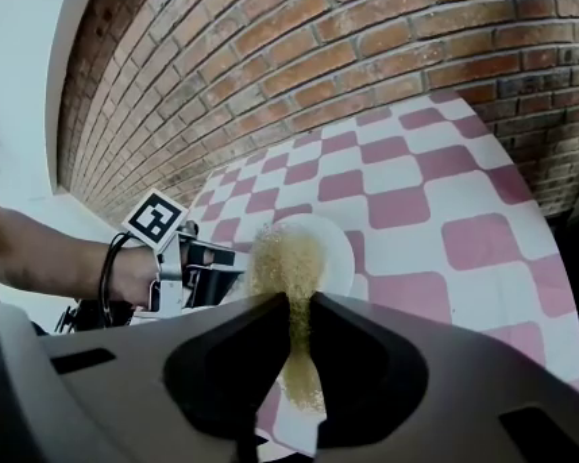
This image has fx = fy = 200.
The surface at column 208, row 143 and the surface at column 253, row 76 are 303 millimetres apart.
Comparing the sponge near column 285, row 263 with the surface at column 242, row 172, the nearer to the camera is the sponge near column 285, row 263.
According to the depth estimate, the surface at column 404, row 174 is 281 millimetres from the camera.
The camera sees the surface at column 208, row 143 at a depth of 625 millimetres.
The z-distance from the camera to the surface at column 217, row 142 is 612 millimetres.
